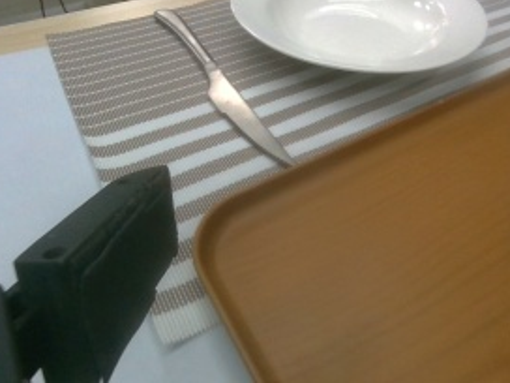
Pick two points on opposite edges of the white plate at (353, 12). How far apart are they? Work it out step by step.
Actual span ≈ 20.4 cm
Edge pixels: (231, 0), (486, 26)
Span in pixels = √((486 − 231)² + (26 − 0)²) = 256 px
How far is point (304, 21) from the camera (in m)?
0.364
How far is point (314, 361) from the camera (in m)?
0.168
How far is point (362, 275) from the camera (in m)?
0.197
